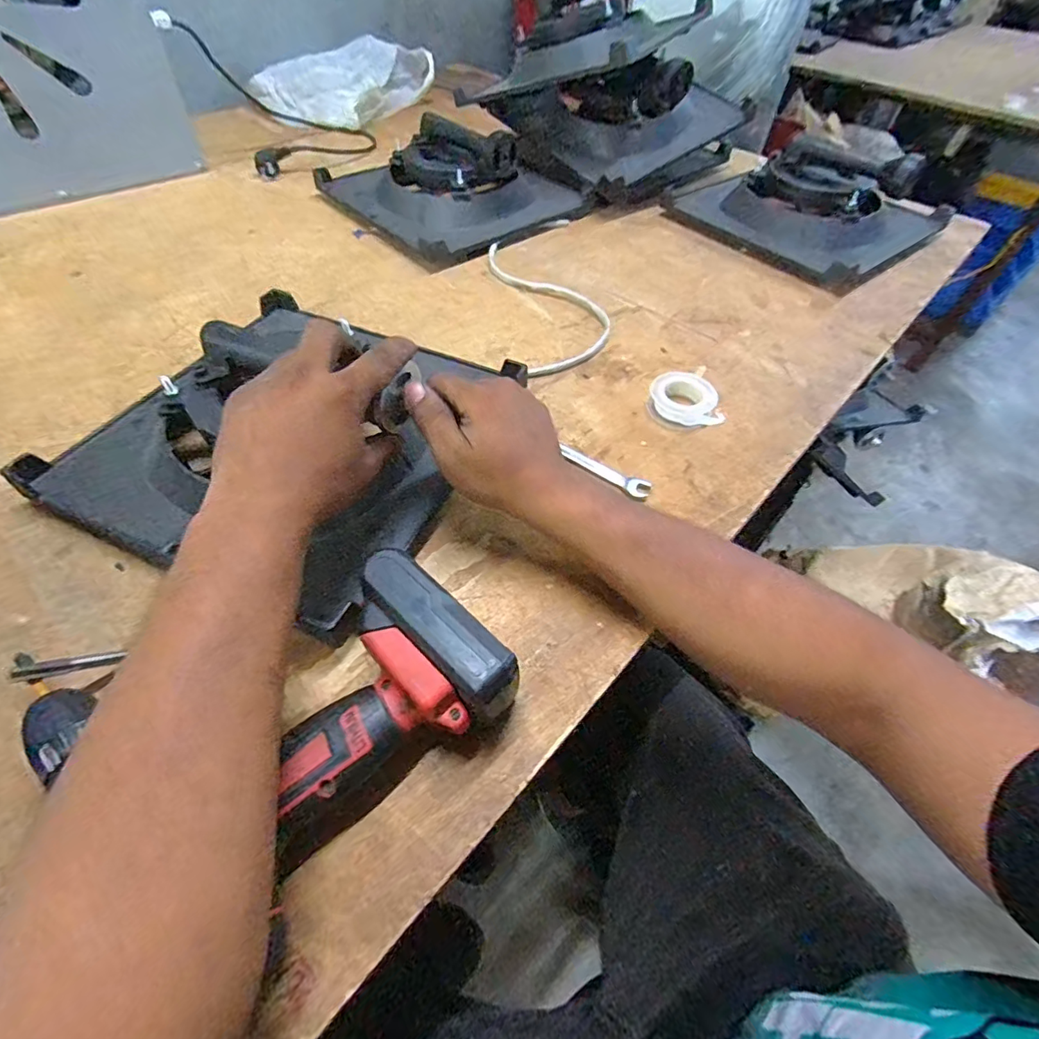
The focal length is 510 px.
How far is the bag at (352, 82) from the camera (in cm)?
97.5
